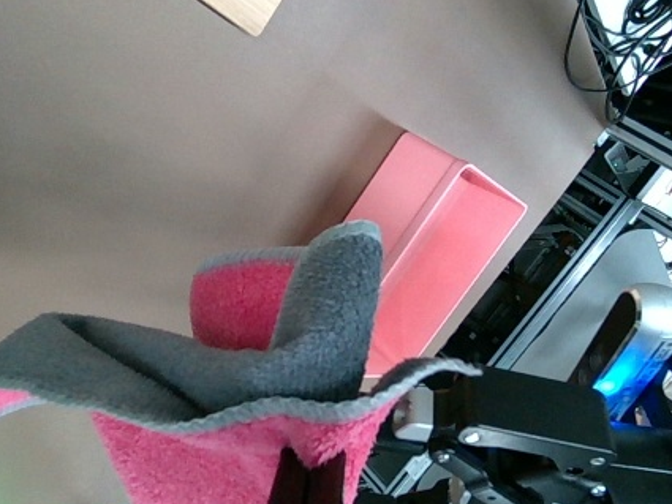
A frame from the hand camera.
From the lens, the point at column 622, row 476 is about 27.3 cm away.
From the lens, the point at column 241, row 247 is about 70.6 cm away.
From the lens, the point at column 320, row 124 is about 67.1 cm away.
From the lens, the point at column 196, row 184 is about 60.5 cm away.
From the lens, the point at column 26, row 177 is about 48.3 cm away.
From the lens, the point at column 51, row 242 is about 53.3 cm away.
The straight-line distance between the point at column 622, row 476 and the point at column 26, row 177 is 45.6 cm.
